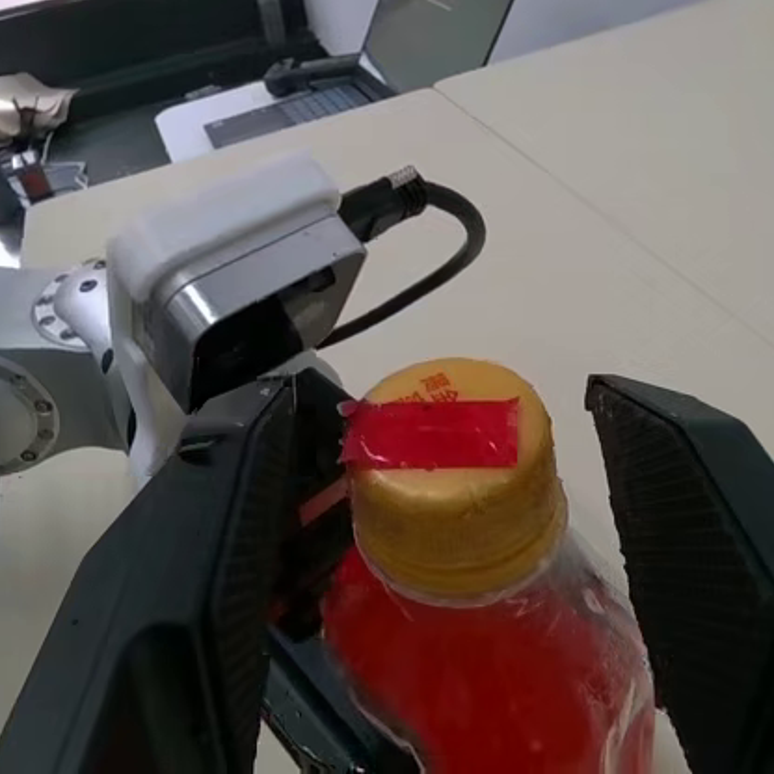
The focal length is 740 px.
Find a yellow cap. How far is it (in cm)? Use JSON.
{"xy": [456, 533], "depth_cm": 9.0}
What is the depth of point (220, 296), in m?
0.128
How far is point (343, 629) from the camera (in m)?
0.121
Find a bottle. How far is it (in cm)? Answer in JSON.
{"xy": [477, 635], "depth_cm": 10.7}
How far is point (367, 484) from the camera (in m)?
0.093
